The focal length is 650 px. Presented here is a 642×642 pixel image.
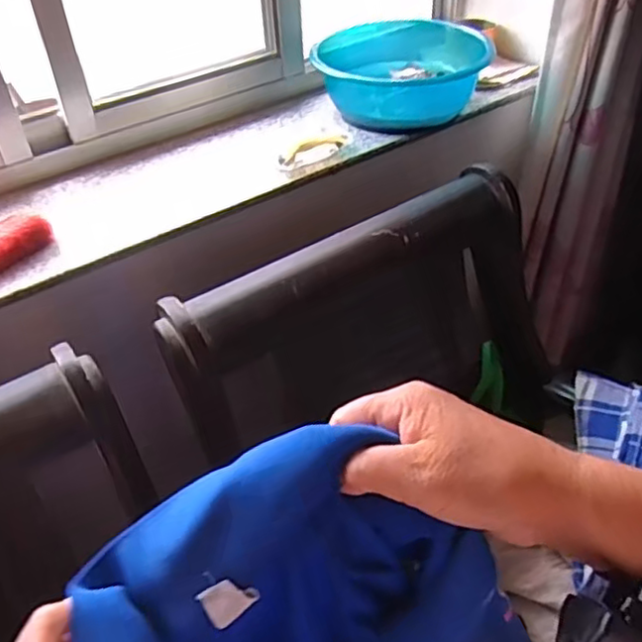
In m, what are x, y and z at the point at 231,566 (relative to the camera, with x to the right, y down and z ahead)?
(-0.047, 0.129, 0.344)

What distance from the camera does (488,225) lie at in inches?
41.92

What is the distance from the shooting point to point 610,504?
27.0cm

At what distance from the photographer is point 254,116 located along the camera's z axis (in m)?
1.18

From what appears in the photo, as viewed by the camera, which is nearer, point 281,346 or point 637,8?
point 281,346

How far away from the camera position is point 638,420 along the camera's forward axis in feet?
3.27

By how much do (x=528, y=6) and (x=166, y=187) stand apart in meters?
0.77

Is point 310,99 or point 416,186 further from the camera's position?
point 416,186

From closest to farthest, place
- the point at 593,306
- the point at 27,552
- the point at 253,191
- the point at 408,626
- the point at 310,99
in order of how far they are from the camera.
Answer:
the point at 408,626 → the point at 27,552 → the point at 253,191 → the point at 310,99 → the point at 593,306

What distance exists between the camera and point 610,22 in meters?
1.05

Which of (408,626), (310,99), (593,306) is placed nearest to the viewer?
(408,626)

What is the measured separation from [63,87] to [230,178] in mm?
282

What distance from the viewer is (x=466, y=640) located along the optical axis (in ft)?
1.15

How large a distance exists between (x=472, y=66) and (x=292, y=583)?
996 mm

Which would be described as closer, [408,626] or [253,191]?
[408,626]

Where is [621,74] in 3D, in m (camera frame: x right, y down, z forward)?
(0.511, -0.418, 1.106)

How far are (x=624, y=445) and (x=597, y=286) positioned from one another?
488mm

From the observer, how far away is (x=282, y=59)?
1166 mm

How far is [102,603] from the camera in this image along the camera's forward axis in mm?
364

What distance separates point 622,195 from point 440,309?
1.700 ft

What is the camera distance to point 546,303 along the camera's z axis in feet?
4.61

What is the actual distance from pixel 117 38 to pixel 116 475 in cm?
75.9

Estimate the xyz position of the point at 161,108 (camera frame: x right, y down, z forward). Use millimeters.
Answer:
(-267, -357, 1093)
